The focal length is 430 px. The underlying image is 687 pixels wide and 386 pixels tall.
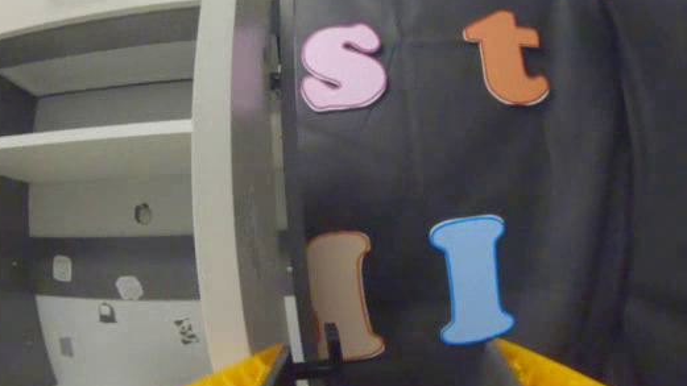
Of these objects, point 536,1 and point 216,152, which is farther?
point 536,1

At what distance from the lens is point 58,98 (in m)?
0.585

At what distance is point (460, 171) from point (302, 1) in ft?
1.907

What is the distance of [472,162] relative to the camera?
2.614 ft

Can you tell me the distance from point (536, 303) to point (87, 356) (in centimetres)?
81.6

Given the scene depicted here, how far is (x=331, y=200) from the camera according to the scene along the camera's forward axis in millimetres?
827

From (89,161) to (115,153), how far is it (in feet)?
0.207

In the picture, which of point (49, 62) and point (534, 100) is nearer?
point (49, 62)

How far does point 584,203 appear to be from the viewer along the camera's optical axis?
2.360 feet

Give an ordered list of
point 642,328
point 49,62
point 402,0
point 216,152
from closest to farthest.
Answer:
point 216,152, point 49,62, point 642,328, point 402,0

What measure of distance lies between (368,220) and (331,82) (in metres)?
0.333

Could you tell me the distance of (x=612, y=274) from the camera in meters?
0.701

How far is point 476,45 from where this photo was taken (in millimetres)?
824

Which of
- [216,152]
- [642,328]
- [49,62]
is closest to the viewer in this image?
[216,152]

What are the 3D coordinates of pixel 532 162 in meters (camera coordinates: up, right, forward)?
(0.065, 0.369, 0.771)

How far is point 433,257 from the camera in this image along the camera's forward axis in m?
0.789

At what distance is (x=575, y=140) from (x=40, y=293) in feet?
3.405

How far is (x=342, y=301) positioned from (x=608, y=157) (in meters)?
0.619

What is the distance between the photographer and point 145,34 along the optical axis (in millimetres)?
441

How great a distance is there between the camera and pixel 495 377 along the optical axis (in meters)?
0.128

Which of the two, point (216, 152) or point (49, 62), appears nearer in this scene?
point (216, 152)

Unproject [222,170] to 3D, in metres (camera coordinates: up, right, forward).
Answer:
(0.010, -0.049, 0.165)

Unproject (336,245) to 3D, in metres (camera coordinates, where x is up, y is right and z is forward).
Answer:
(-0.116, -0.014, 0.812)
